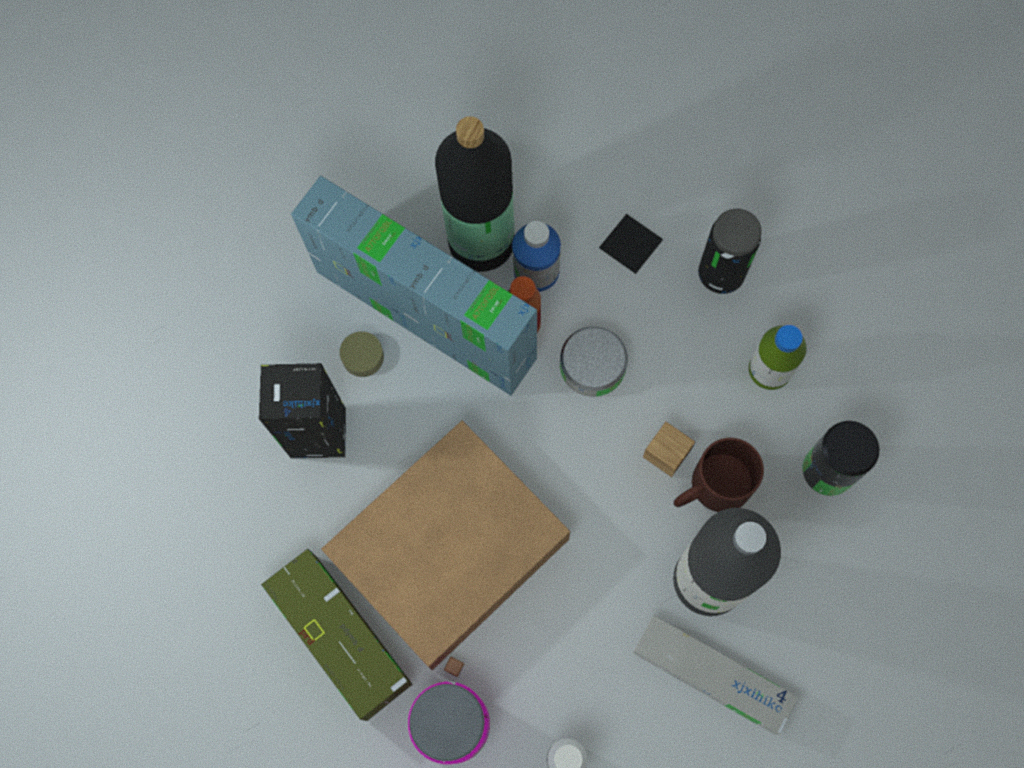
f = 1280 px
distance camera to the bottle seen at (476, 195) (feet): 4.7
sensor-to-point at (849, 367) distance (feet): 5.3
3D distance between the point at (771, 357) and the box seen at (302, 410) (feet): 1.8
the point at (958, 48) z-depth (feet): 5.7
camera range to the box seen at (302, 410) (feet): 4.6
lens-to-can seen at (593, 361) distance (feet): 5.2
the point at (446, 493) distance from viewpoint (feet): 5.0
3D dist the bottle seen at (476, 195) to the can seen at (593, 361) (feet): 0.9
